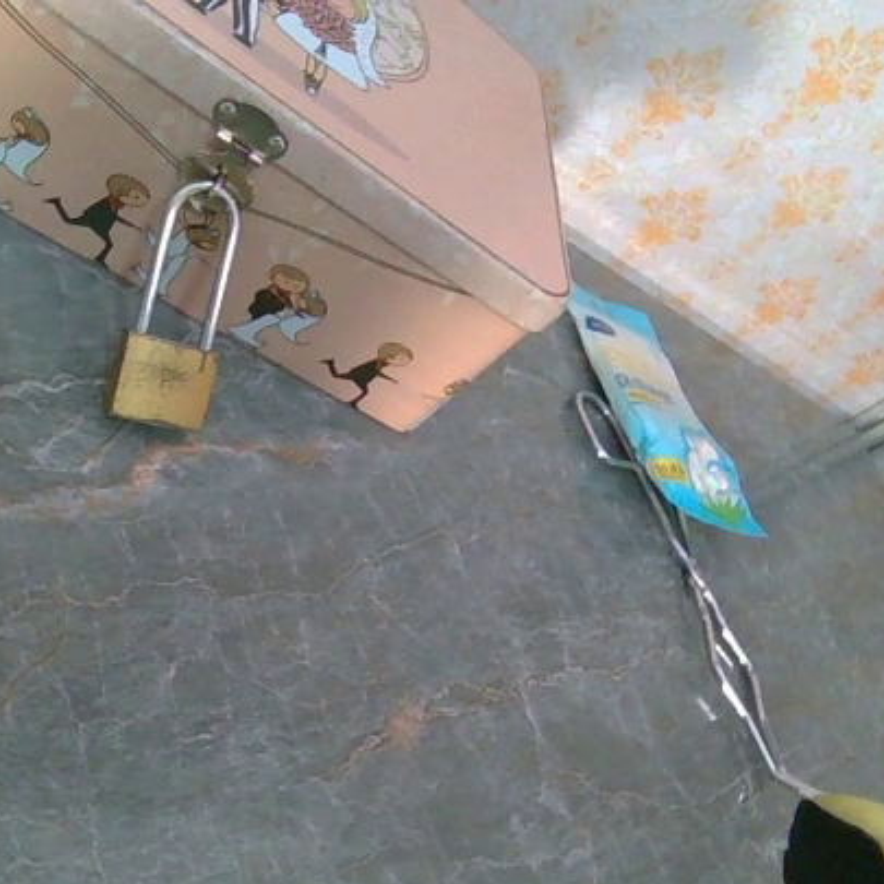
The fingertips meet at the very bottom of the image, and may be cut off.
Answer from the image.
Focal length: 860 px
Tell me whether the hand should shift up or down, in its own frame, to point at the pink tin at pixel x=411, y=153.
Up
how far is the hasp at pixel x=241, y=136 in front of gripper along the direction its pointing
~19.6 centimeters
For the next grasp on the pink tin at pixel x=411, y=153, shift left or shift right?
Right
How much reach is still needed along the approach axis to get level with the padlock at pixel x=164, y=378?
~18.0 centimeters
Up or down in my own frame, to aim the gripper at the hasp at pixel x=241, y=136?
Up
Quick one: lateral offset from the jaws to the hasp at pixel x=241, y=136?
Left 3.7 centimeters
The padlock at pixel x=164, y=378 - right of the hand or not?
No
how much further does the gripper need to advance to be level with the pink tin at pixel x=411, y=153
~22.6 centimeters
